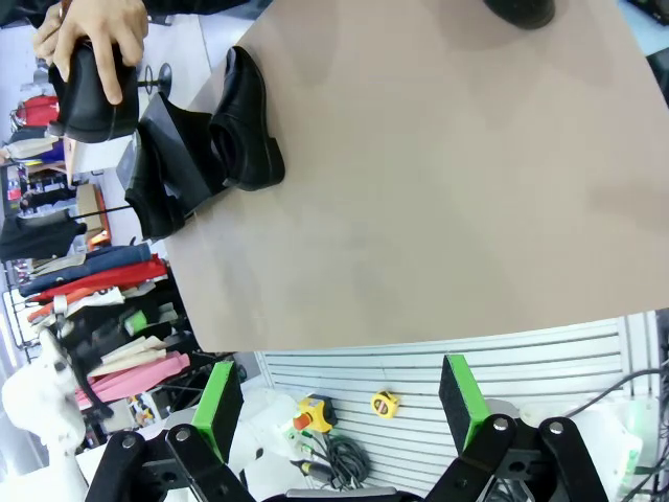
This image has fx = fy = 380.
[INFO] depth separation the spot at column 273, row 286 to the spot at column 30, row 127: 253.5 cm
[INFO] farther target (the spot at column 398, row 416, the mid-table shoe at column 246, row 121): the spot at column 398, row 416
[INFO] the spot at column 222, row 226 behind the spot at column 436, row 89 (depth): 41.5 cm
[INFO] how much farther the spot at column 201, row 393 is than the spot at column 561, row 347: 284.6 cm
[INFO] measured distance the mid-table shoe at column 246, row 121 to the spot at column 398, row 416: 66.1 cm
